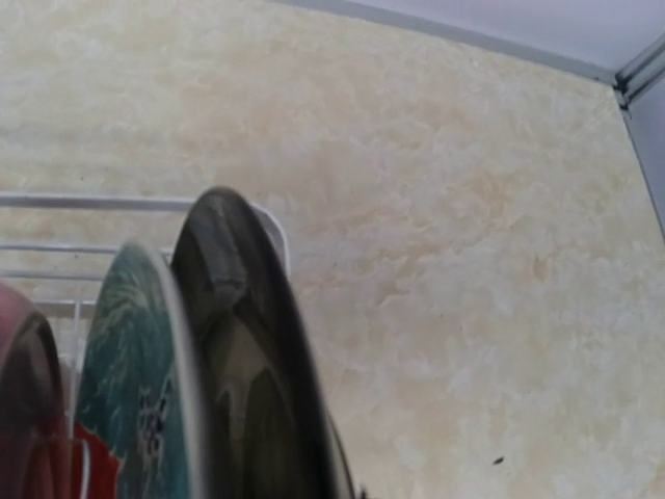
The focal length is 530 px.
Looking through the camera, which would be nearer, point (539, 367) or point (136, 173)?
point (136, 173)

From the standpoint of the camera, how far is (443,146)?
17.04 inches

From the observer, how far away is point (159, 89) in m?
0.37

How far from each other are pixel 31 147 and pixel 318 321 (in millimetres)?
224

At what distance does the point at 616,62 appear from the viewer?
1.924 ft

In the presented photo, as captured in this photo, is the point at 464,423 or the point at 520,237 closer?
the point at 464,423

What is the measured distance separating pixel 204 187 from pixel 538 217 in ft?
0.91

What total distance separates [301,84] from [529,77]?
253mm

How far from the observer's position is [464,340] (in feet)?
1.21

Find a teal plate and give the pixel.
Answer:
(130, 375)

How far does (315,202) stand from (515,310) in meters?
0.17

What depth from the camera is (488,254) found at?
40.4 centimetres

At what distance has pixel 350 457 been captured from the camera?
0.31 metres

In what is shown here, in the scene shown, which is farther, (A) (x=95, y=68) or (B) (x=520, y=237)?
(B) (x=520, y=237)

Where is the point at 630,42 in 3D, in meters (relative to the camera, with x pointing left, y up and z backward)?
(-0.358, 0.245, -0.551)

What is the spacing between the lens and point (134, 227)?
32.5 centimetres

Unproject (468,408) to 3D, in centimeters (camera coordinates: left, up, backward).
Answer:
(-9.6, -10.8, -34.8)

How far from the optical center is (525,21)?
20.63 inches
